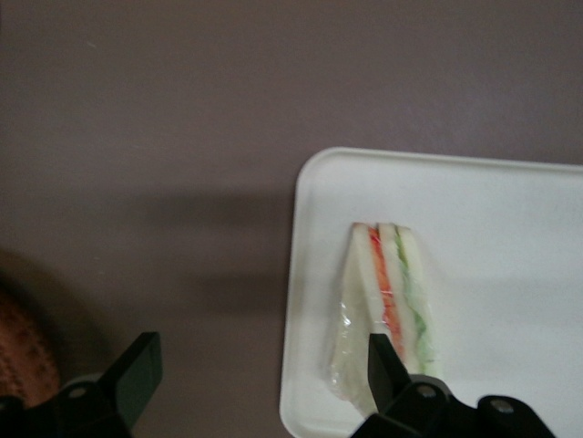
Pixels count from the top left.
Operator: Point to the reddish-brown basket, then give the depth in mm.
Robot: x=18, y=360, 282 mm
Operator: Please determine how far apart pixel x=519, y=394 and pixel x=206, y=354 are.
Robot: 281 mm
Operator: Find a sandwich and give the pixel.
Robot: x=389, y=290
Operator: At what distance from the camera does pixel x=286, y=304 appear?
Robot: 314 mm
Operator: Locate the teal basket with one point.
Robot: no teal basket visible
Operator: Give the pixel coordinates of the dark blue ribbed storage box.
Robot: no dark blue ribbed storage box visible
